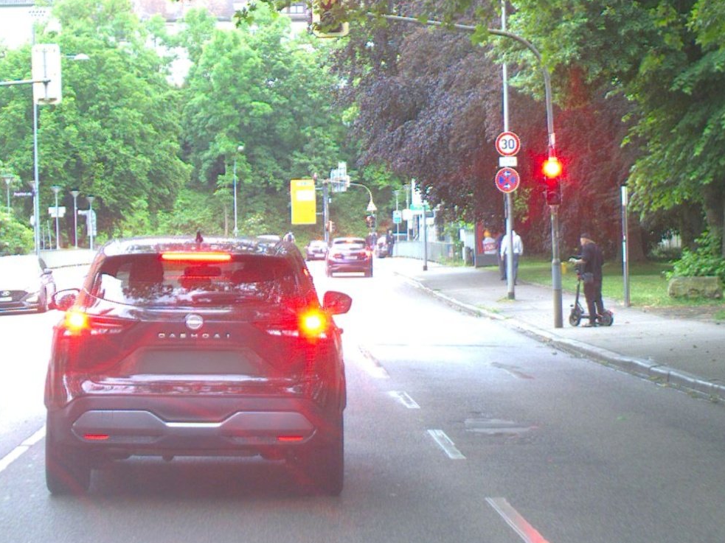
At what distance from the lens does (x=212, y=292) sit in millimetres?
14628

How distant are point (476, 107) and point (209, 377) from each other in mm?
62757

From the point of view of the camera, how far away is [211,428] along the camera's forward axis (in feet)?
47.6

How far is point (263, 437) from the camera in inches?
572

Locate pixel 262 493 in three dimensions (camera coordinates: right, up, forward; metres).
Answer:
(-0.63, -1.37, 15.72)

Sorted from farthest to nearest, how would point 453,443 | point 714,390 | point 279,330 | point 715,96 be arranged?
point 715,96 → point 714,390 → point 453,443 → point 279,330

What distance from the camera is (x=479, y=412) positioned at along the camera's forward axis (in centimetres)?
2368

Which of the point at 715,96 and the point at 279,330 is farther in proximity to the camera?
the point at 715,96

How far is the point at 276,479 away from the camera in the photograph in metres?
14.5

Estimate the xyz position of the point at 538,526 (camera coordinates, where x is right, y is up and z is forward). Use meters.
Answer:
(0.98, -1.41, 14.09)

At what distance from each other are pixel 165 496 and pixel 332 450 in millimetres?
1355

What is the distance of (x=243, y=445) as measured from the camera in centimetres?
1469

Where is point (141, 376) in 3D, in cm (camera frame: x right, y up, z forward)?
(-127, -60, 1448)

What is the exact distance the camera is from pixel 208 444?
571 inches

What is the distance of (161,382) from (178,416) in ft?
0.74

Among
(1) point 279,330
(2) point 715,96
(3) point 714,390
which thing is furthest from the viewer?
(2) point 715,96

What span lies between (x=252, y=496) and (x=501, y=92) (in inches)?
2424

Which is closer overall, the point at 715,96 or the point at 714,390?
the point at 714,390

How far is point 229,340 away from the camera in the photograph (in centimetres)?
1441

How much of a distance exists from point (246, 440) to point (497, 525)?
1.52m

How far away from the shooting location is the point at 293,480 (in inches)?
571

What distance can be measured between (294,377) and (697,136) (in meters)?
43.9
